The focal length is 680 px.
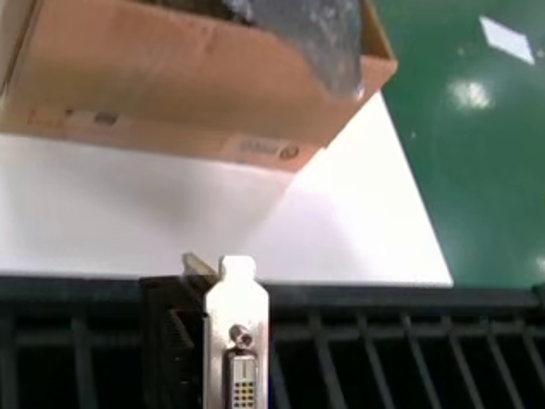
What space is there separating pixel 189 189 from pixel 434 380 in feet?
0.874

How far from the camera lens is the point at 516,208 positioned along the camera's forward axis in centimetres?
220.7

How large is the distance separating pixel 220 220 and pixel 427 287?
8.31 inches

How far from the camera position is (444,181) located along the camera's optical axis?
6.844 ft

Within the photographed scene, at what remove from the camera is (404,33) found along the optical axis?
2470 millimetres

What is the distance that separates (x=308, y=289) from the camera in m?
0.424

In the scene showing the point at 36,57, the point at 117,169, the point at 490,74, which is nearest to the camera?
the point at 36,57

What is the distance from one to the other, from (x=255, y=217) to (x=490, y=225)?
1583mm

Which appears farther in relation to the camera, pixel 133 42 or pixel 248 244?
pixel 248 244

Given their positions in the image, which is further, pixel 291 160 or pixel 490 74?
pixel 490 74

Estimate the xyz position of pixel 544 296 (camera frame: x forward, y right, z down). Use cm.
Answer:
(53.8, 20.5, 7.0)

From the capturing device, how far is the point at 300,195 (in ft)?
2.269

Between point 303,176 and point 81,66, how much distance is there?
0.286 metres

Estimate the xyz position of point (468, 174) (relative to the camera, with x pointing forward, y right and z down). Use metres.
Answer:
(2.175, 0.604, -0.094)

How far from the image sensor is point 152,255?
0.564 meters

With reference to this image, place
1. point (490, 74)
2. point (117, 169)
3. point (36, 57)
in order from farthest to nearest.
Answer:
point (490, 74), point (117, 169), point (36, 57)

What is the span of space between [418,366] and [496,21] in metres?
2.715

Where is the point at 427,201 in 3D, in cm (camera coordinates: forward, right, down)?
(198.8, 43.7, -0.8)

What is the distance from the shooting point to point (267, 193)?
0.670 metres

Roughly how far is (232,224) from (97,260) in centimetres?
14.2

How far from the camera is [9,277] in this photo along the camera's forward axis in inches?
12.86

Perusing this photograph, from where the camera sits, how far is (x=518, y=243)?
210.7cm

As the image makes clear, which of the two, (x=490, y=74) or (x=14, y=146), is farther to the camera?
(x=490, y=74)
